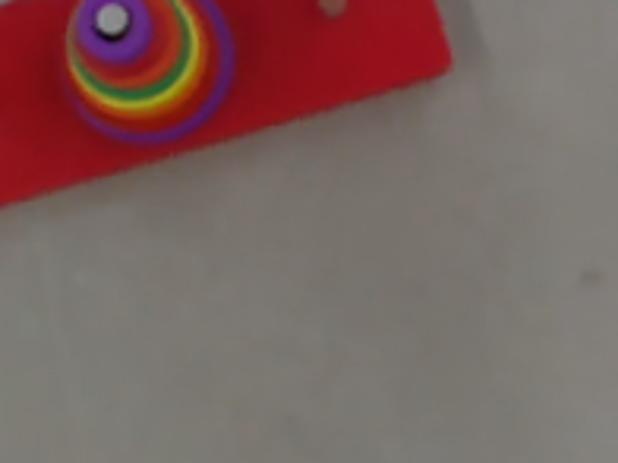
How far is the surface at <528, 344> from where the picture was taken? I'd estimate 17.2 in.
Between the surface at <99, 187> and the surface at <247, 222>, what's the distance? They're about 1.9 in apart.
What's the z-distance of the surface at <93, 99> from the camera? I'd estimate 16.0 in.
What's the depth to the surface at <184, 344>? Its depth is about 17.4 in.
